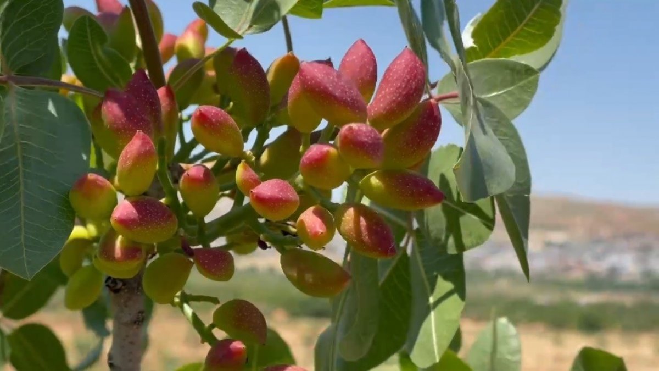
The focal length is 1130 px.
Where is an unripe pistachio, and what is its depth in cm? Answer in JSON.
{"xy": [401, 189], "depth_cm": 29.1}
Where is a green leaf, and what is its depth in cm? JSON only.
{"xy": [518, 189], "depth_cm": 33.3}
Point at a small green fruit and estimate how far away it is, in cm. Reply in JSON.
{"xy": [313, 273], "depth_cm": 30.3}
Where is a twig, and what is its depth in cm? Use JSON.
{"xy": [199, 65], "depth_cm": 34.8}
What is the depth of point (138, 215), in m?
0.293
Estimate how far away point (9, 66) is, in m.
0.320
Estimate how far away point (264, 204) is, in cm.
29.2
